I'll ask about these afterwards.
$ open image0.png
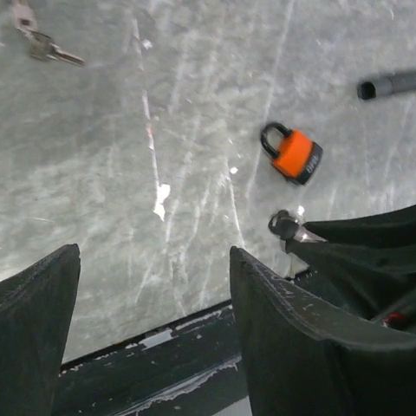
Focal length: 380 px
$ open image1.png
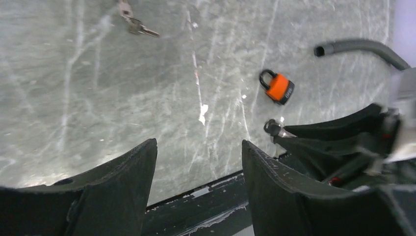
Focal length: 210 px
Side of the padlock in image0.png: right.
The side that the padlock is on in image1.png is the right.
